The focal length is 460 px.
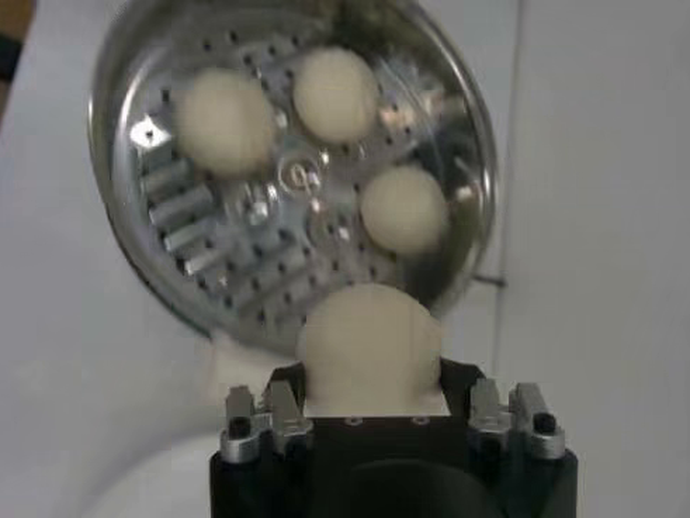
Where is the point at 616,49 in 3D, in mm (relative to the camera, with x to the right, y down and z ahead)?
(326, -250, 548)

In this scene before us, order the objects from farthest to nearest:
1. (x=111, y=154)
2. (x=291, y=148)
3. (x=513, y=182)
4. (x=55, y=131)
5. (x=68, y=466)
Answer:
(x=513, y=182)
(x=55, y=131)
(x=68, y=466)
(x=291, y=148)
(x=111, y=154)

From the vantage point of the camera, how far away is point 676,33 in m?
0.482

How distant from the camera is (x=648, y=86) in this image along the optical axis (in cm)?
49.9

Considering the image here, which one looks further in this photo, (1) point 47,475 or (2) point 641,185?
(2) point 641,185

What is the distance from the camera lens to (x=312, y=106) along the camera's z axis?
366mm

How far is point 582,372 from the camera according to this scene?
0.498 meters

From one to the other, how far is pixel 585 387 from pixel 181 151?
0.464m

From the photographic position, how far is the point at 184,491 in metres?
0.450

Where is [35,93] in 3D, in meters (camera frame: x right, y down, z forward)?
(-0.311, -0.166, 0.471)

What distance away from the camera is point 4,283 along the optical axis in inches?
17.15

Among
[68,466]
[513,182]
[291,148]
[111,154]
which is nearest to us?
[111,154]

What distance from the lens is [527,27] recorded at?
70.5 cm

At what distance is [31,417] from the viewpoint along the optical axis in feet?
1.391

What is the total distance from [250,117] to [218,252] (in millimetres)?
104

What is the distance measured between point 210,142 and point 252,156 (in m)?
0.031

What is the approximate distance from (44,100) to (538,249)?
59.1 cm

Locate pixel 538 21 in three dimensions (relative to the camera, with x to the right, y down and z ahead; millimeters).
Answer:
(289, -352, 684)

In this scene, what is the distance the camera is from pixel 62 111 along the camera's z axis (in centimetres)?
47.7

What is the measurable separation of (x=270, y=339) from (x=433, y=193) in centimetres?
17.8

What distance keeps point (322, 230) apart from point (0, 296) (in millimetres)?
310

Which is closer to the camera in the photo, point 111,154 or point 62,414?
point 111,154

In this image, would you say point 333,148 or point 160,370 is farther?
point 160,370
